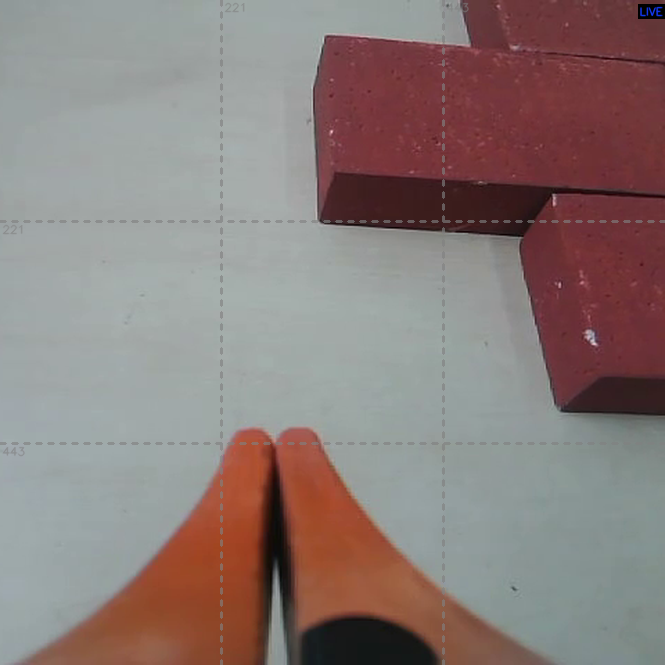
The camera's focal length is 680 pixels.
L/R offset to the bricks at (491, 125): right: 5.4 inches
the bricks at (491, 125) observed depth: 16.7 inches
